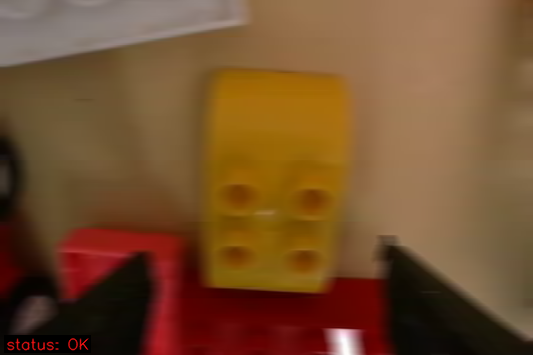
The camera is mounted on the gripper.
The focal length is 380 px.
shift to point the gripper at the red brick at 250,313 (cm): 0.5 left / 2.0 down
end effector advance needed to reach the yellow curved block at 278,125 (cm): 0.8
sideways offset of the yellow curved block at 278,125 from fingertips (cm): 0.2 right
